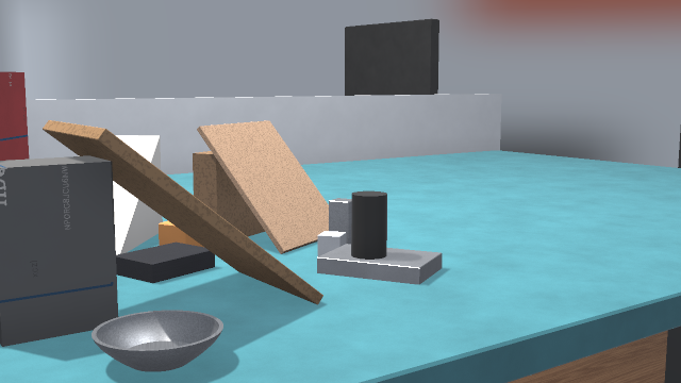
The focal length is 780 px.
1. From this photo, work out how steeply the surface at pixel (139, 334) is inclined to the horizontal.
42°
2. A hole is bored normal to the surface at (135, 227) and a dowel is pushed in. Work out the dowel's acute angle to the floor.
1°
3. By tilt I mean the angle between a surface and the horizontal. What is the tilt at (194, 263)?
90°
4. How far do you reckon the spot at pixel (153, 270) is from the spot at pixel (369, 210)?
19.6 centimetres
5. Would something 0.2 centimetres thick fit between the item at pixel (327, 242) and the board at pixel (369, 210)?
Yes
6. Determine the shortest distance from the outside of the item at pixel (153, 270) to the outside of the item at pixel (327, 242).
10.4 centimetres
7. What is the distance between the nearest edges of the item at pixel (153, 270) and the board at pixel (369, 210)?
9.9 centimetres
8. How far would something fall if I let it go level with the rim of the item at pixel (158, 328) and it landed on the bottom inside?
1.6 centimetres
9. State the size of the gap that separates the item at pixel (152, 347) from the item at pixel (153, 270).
15.4 centimetres
